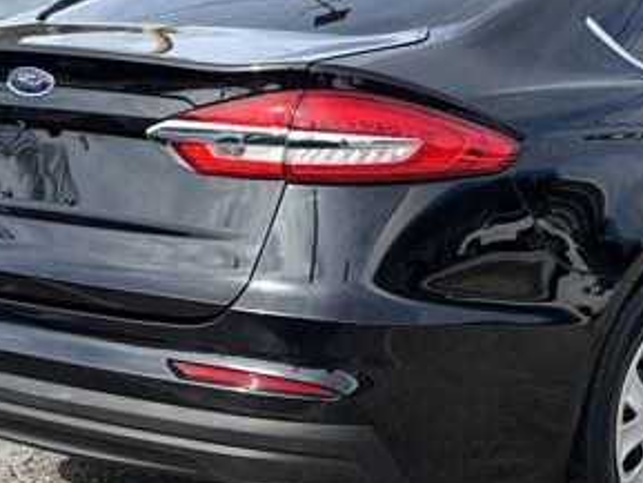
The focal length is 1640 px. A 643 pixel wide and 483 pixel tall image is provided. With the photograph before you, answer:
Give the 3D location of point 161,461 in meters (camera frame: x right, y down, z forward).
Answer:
(-0.34, 0.46, 3.51)

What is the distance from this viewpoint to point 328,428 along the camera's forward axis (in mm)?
3364

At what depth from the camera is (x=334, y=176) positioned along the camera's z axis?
11.0 ft

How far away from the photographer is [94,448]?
11.8ft

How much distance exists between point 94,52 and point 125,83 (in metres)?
0.13

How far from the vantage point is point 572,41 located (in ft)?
12.9

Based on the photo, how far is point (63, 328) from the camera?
11.8 feet

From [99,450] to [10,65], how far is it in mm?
892

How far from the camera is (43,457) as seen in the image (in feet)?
15.7

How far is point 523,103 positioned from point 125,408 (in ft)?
3.56

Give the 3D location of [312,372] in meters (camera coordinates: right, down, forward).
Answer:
(-0.02, 0.27, 3.35)

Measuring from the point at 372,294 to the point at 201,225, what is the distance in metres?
0.40

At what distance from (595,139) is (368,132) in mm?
652

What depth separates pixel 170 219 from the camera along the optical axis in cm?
350

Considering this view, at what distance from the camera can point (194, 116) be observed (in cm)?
346

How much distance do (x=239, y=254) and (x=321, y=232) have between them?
0.19 meters

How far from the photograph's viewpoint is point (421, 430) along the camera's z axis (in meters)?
3.43

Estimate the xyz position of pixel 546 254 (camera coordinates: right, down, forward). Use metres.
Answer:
(0.49, 0.03, 3.54)
